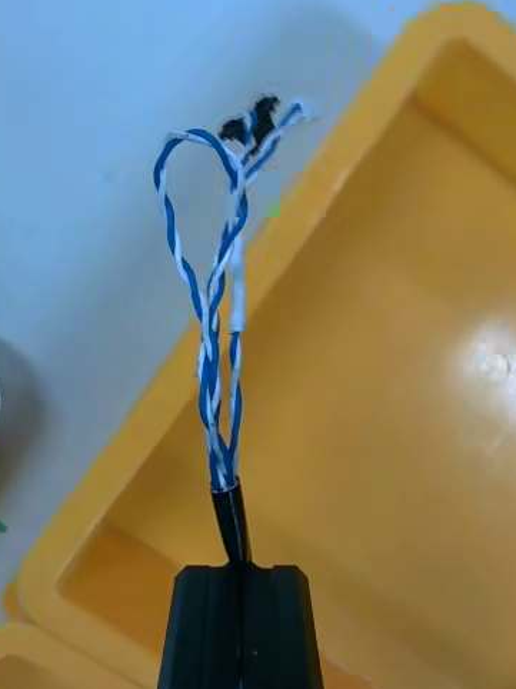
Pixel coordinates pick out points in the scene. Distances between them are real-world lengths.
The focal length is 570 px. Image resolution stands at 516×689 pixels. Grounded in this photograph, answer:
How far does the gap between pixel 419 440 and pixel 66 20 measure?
275 millimetres

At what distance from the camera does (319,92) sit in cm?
27.2

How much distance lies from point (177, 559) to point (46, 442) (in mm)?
93

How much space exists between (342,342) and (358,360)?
0.043ft

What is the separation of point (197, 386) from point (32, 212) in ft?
0.419

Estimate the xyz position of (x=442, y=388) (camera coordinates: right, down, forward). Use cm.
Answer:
(9.7, 2.3, 30.1)

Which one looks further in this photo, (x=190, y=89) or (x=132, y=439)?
(x=190, y=89)

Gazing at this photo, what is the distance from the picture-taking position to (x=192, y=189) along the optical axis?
0.904 ft

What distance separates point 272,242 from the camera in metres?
0.216

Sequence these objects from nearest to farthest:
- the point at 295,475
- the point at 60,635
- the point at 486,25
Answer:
1. the point at 486,25
2. the point at 60,635
3. the point at 295,475

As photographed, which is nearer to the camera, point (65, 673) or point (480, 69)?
point (480, 69)

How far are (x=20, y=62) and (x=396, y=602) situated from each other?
1.120ft

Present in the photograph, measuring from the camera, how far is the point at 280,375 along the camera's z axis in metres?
0.292

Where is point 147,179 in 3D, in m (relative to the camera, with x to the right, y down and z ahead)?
(-0.054, -0.082, 0.272)

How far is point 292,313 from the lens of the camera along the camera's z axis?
28.7 centimetres

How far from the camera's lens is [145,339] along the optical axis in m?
0.287

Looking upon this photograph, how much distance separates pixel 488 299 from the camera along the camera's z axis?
0.295 meters

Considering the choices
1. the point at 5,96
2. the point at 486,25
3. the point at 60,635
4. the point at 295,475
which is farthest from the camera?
the point at 295,475

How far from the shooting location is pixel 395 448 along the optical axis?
304 millimetres

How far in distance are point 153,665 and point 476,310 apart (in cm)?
22.6

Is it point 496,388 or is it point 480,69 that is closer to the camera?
point 480,69

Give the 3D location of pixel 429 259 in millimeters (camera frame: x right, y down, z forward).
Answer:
(88, -44, 288)

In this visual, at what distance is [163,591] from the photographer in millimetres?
285
